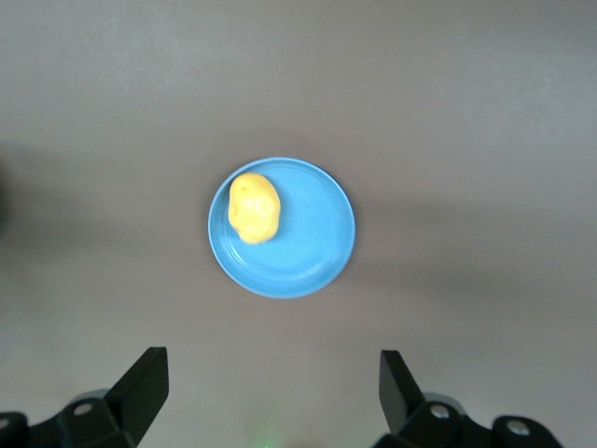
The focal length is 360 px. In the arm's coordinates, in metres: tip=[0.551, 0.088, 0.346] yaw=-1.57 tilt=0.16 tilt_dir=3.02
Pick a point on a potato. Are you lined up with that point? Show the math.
Potato: pixel (254, 207)
Spot straight below the gripper: (295, 200)
Error right in the image ≈ -0.051 m
Error up in the image ≈ 0.000 m
Image right, in the arm's axes = (cos(yaw), sin(yaw)) = (cos(-1.57), sin(-1.57)) = (0.001, -1.000)
Image up, in the arm's axes = (-sin(yaw), cos(yaw)) = (1.000, 0.001)
Move = error right × image right + error up × image up = -0.051 × (0.001, -1.000) + 0.000 × (1.000, 0.001) = (0.000, 0.051) m
Target = tip + move = (0.551, 0.088) + (0.000, 0.051) = (0.551, 0.139) m
Length of the move = √(0.000² + 0.051²) = 0.051 m
Lined up (within 0.02 m)? 0.051 ≥ 0.02, so no
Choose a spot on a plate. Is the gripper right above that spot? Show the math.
Plate: pixel (309, 251)
Spot straight below the gripper: (295, 200)
Error right in the image ≈ 0.019 m
Error up in the image ≈ -0.075 m
Image right, in the arm's axes = (cos(yaw), sin(yaw)) = (cos(-1.57), sin(-1.57)) = (0.001, -1.000)
Image up, in the arm's axes = (-sin(yaw), cos(yaw)) = (1.000, 0.001)
Move = error right × image right + error up × image up = 0.019 × (0.001, -1.000) + (-0.075) × (1.000, 0.001) = (-0.075, -0.019) m
Target = tip + move = (0.551, 0.088) + (-0.075, -0.019) = (0.476, 0.069) m
Length of the move = √((-0.075)² + (-0.019)²) = 0.077 m
Lined up (within 0.02 m)? 0.077 ≥ 0.02, so no
